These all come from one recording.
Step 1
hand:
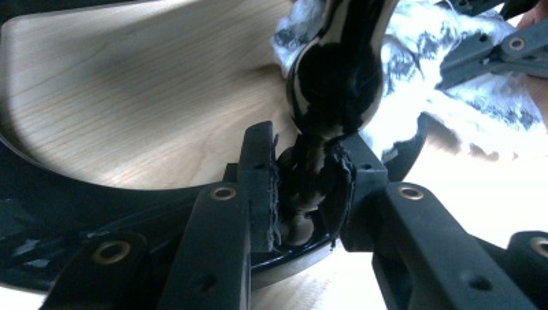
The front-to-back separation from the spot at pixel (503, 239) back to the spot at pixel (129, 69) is 5 cm.
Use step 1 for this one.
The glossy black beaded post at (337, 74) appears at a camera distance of 6 cm.
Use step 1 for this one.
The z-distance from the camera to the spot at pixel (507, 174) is 15 cm.
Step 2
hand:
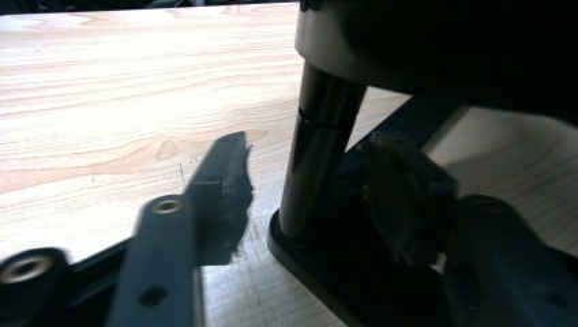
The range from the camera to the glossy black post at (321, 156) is 8 cm.
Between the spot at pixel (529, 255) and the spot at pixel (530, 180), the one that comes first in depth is the spot at pixel (529, 255).
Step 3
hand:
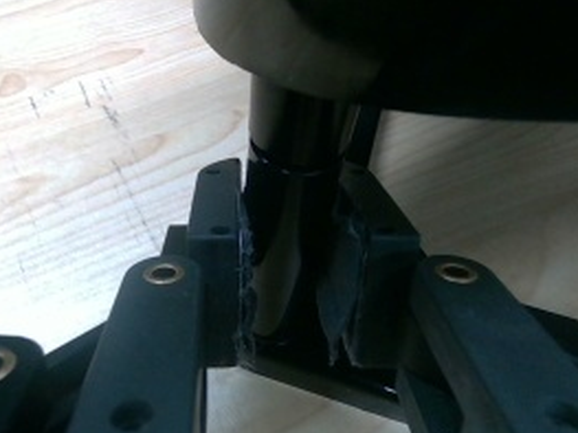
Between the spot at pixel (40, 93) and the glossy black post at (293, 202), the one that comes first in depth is the glossy black post at (293, 202).
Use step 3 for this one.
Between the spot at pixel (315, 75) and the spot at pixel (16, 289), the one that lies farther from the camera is the spot at pixel (16, 289).
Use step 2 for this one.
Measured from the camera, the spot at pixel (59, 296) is 5 cm away.
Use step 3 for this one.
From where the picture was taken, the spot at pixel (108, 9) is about 23 cm away.
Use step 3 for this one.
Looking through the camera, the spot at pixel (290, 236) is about 9 cm away.
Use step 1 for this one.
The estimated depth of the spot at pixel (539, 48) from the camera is 11 cm.
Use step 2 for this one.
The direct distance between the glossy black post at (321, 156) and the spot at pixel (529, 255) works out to 5 cm.
